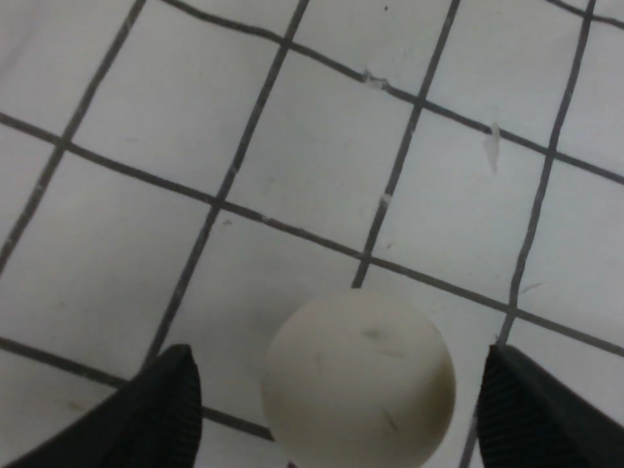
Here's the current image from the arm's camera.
what's the real distance the thin black grid at 254,116 to the surface at 84,116
A rough figure will do.
Roughly 46 mm.
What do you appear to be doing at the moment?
I seem to be lining up my gripper to grasp, or perhaps release, a rounded object.
Work out how far the surface at 135,313 is from the camera's viewpoint. A rough figure will do.
Depth: 150 mm.
depth of the thin black grid at 254,116
A rough figure will do.
Estimated at 167 mm.
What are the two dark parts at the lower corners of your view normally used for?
Gripping and holding objects.
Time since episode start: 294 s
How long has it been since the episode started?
294 seconds.
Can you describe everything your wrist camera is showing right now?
I see a whitish surface crossed by dark lines that form a slanted grid, with a few pale scuffs on it. A rounded, cream-coloured object is near the bottom of the view. Two dark, blurry gripper fingers are at the lower corners, on either side of it.
